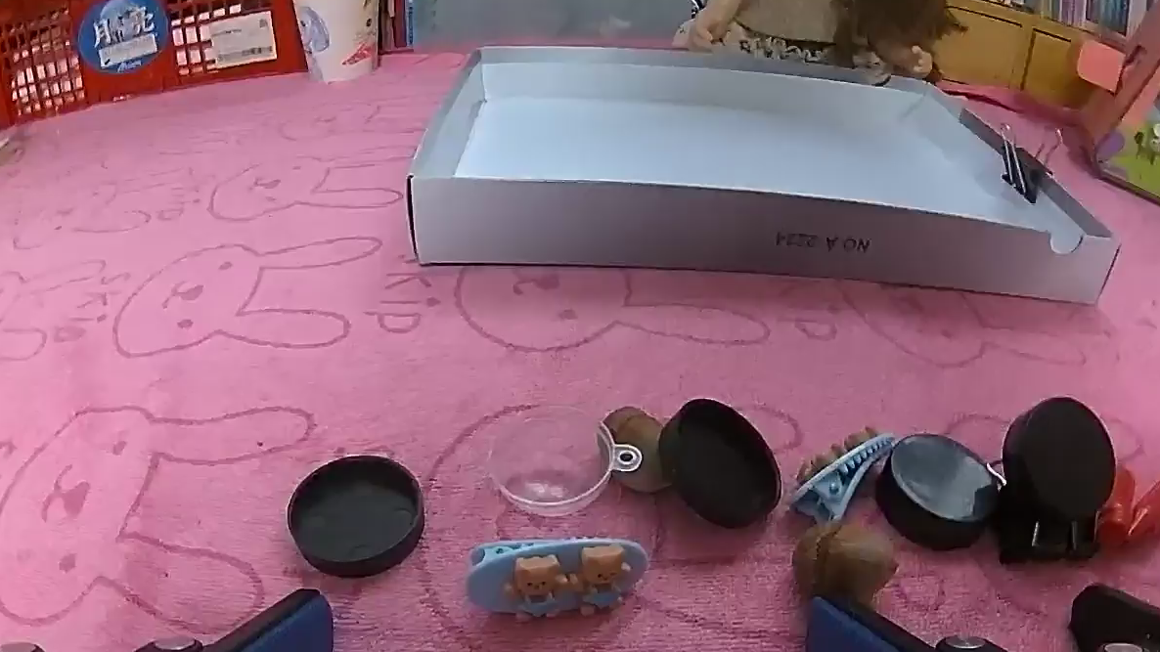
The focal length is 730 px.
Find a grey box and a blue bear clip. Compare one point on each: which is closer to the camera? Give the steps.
Grey box: pixel (554, 157), depth ≈ 35.0 cm
Blue bear clip: pixel (515, 577), depth ≈ 15.1 cm
Depths: 15.1 < 35.0
Closer: blue bear clip
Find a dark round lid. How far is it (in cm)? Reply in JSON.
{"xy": [358, 515], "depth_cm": 17.3}
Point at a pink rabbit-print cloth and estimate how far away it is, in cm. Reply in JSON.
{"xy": [65, 449], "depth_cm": 19.2}
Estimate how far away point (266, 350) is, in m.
0.231
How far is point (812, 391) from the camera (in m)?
0.219
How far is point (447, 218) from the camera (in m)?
0.253
